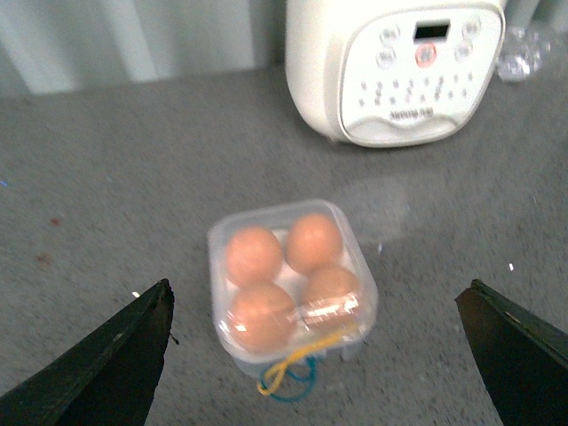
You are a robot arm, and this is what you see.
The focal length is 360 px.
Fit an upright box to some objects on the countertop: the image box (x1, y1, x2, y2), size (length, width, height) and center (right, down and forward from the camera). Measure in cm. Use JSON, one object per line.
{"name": "clear plastic container", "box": [209, 200, 378, 378], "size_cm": [9.5, 9.2, 6.5], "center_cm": [0.1, 5.3, 23.9]}

